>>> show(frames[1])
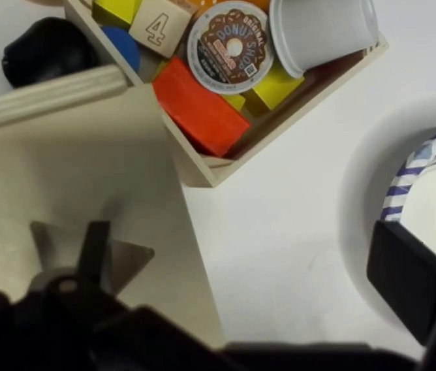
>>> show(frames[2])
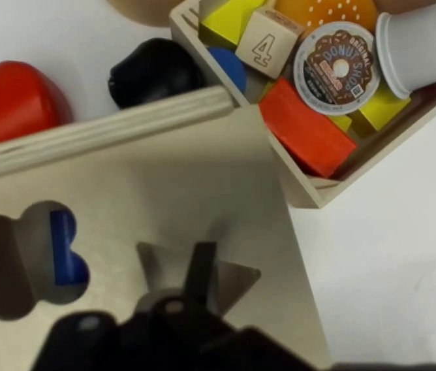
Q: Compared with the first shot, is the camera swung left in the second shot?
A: Yes.
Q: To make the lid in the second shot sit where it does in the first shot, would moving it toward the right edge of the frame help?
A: No.
